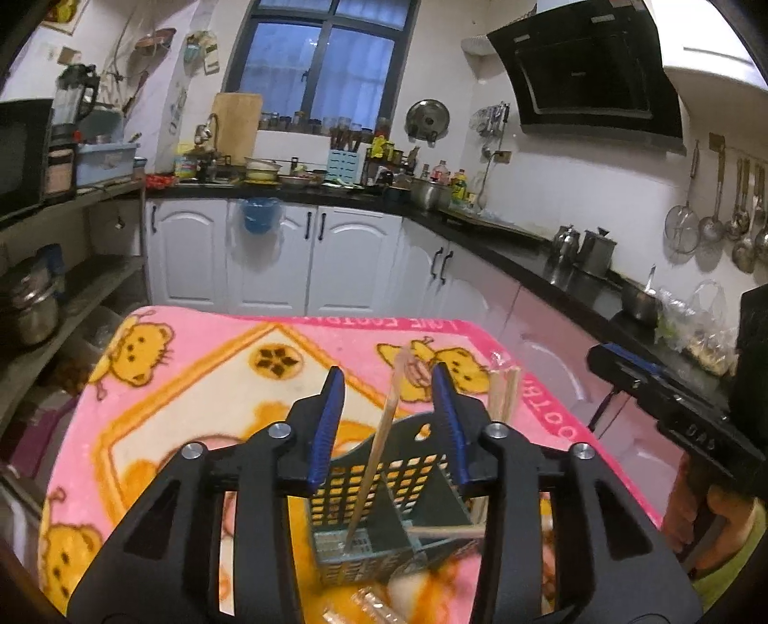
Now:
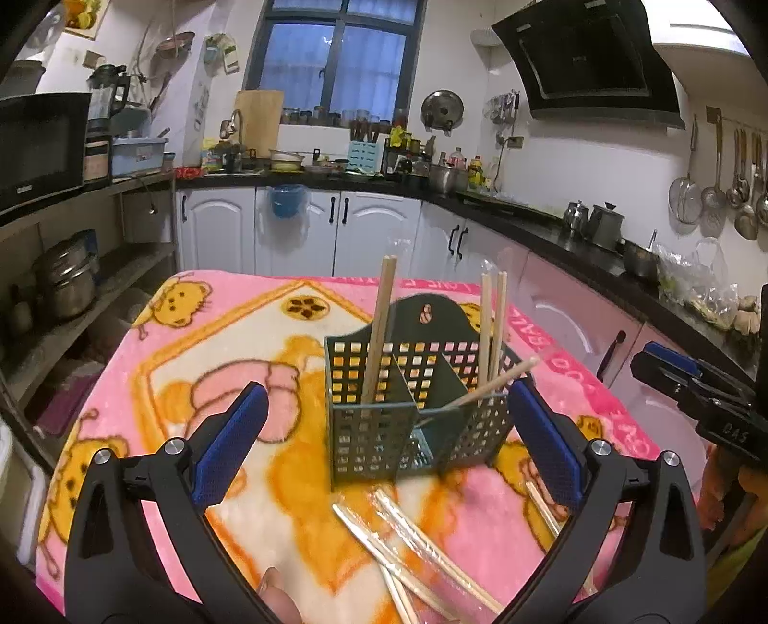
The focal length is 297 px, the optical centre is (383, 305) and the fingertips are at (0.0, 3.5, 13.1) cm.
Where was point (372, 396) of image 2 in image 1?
[356, 518]
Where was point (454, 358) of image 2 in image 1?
[451, 470]
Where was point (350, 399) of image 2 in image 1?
[332, 519]
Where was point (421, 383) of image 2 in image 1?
[412, 489]
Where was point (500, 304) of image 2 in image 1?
[511, 397]
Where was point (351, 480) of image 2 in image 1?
[340, 584]
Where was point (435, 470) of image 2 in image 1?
[427, 568]
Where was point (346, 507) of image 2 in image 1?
[337, 614]
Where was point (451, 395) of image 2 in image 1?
[447, 511]
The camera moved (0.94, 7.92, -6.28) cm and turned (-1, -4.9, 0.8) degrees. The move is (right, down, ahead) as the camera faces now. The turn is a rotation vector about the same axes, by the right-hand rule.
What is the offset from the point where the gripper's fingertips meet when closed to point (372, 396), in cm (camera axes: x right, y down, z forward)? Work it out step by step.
In image 1: (356, 518)
Lens distortion: too large to triangulate
Depth ~ 26.4 cm
Right of the camera ~ -1.0 cm
Down from the camera ~ 8.4 cm
From the fingertips = (right, down, depth) - fingertips = (-1.0, 8.4, 26.4) - (0.0, 3.5, 13.1) = (-1.0, 4.9, 13.3) cm
Between the fingers? no
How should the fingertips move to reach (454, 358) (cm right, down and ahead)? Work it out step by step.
In image 1: (451, 470)
Lens distortion: too large to triangulate
Depth ~ 28.4 cm
Right of the camera ~ 7.0 cm
Down from the camera ~ 5.3 cm
From the fingertips = (right, down, depth) - fingertips = (7.0, 5.3, 28.4) - (0.0, 3.5, 13.1) = (7.0, 1.8, 15.3) cm
Between the fingers? no
